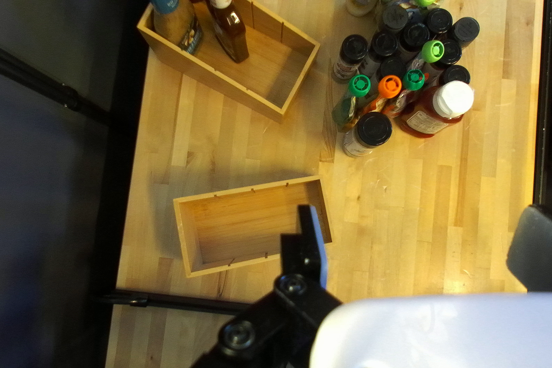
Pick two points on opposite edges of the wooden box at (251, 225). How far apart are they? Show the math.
Real size ≈ 26.3 cm
Opposite edges: (179, 238), (326, 212)
Size in pixels = √((326 − 179)² + (238 − 212)²) = 149 px
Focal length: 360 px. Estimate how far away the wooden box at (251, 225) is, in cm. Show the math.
Distance from the camera = focal length × real size ÷ size in pixels = 360 × 26.3 ÷ 149 = 63.5 cm
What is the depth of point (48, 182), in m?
0.68
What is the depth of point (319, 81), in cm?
69.7
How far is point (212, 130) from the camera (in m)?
0.69
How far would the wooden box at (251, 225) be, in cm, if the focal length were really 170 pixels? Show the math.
Distance from the camera = focal length × real size ÷ size in pixels = 170 × 26.3 ÷ 149 = 30.0 cm
